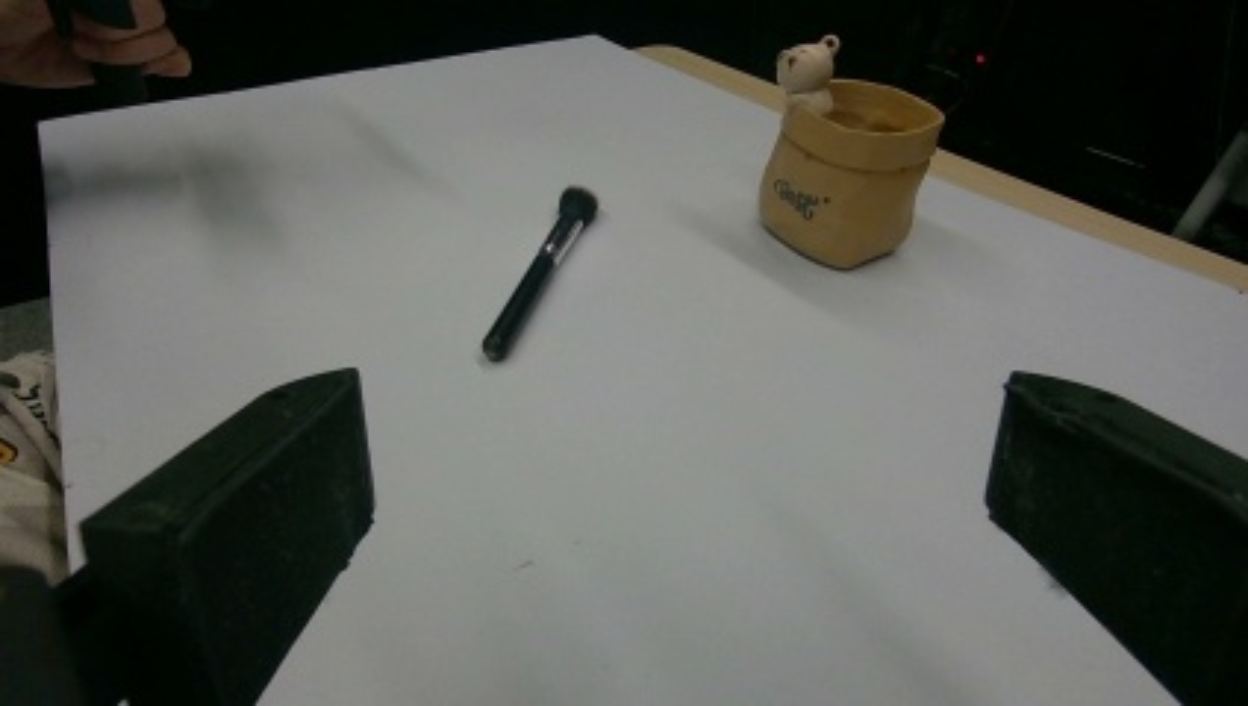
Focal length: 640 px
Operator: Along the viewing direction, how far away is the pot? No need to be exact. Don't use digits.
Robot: Thirty-one centimetres.
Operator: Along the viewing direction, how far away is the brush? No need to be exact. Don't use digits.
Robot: Thirty-two centimetres.
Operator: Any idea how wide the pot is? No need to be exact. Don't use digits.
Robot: Eight centimetres.
